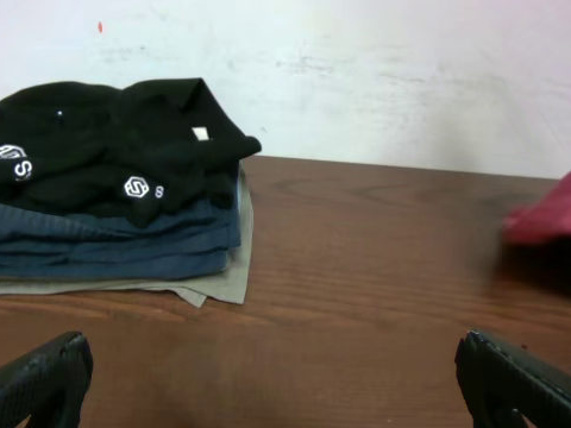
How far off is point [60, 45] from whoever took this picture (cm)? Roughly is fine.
51 cm.

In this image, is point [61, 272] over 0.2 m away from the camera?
Yes.

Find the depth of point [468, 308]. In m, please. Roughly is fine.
0.37 m.

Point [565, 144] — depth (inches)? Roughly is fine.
25 in.

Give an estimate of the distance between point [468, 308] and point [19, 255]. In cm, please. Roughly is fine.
39 cm.

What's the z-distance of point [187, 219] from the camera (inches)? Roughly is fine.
13 in.

